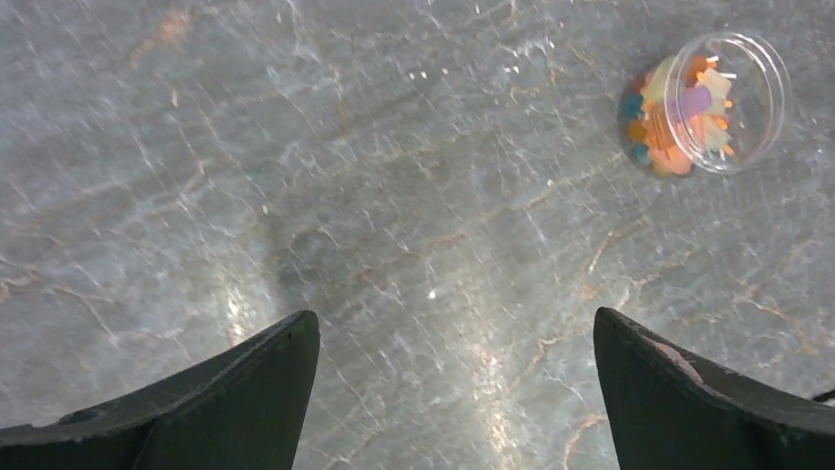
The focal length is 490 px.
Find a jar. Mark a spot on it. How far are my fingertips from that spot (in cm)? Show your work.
Where the fingertips would meet: at (453, 321), depth ≈ 14.9 cm
Jar: at (708, 106), depth ≈ 30.7 cm
Ahead = object depth - fingertip depth = 30.7 - 14.9 = 15.8 cm
Right of the fingertips ≈ 15.9 cm
Down from the fingertips ≈ -11.6 cm
Total distance = √(ahead² + right² + down²) = √(15.8² + 15.9² + (-11.6)²) = 25.2 cm
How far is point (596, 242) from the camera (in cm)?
33.0
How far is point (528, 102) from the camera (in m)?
0.313
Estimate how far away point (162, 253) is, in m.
0.254
